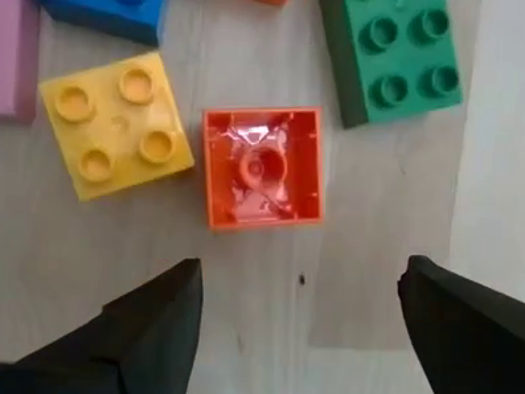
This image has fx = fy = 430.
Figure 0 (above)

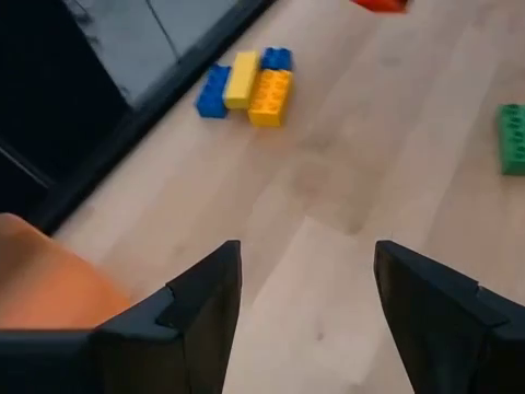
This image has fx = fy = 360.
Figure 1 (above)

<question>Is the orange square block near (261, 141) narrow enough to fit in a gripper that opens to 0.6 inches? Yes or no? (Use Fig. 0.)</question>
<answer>No.</answer>
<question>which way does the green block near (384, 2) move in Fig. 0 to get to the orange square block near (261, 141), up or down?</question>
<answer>Down.</answer>
